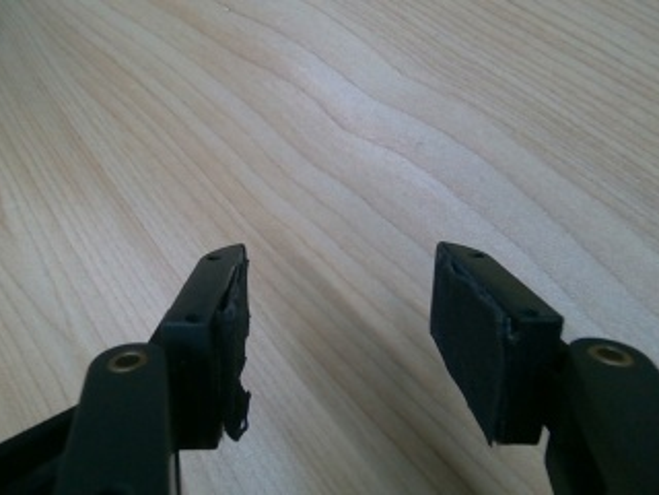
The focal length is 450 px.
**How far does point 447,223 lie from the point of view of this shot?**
13.1 cm.

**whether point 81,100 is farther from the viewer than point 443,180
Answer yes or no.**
Yes.

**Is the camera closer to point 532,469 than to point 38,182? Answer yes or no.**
Yes.

